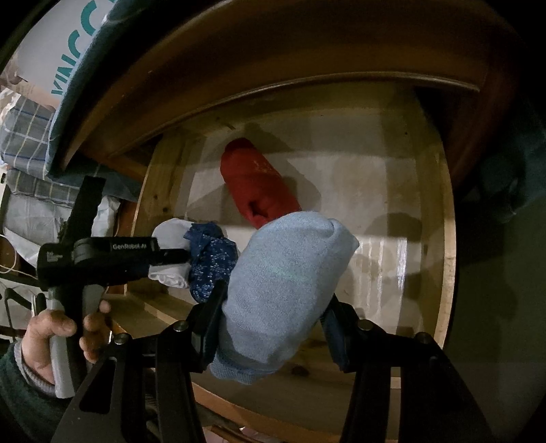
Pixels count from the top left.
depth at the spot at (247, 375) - 3.5 inches
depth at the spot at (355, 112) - 8.8 inches
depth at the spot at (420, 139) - 5.9 inches
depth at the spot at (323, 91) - 7.9 inches
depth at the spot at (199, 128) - 12.0 inches
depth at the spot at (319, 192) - 8.8 inches
